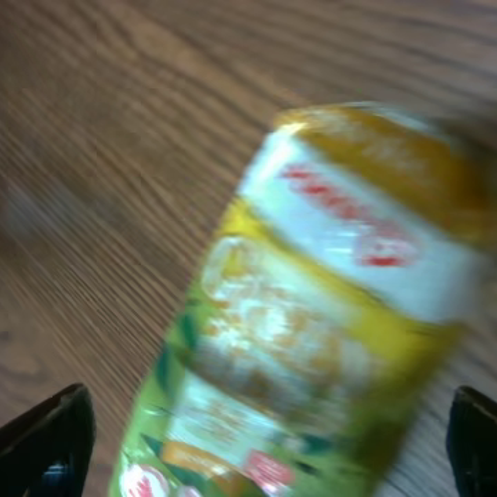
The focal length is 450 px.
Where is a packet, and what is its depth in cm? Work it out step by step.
Position in the image: (318, 330)
Edges: (199, 275), (422, 382)
Size in pixels = √((422 − 199)² + (382 − 275)²) = 247 px
Physical size ≈ 5.7 cm
Depth = focal length × physical size / size in pixels = 450 × 5.7 / 247 = 10.4 cm
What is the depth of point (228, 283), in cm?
10.1
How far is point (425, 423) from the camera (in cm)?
12.5
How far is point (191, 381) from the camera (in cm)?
10.7
